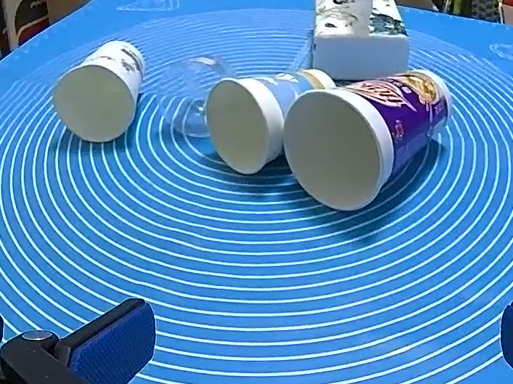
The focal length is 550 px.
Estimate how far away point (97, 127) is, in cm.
40.6
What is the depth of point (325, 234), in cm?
35.0
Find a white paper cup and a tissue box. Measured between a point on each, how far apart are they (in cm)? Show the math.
White paper cup: at (93, 97), depth ~ 39.4 cm
Tissue box: at (347, 54), depth ~ 50.1 cm
Offset across the image ~ 20.8 cm
Depth offset = 50.1 - 39.4 = 10.7 cm
Distance = sqrt(offset across the image**2 + depth offset**2) = sqrt(20.8**2 + 10.7**2) = 23.4 cm
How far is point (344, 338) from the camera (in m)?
0.28
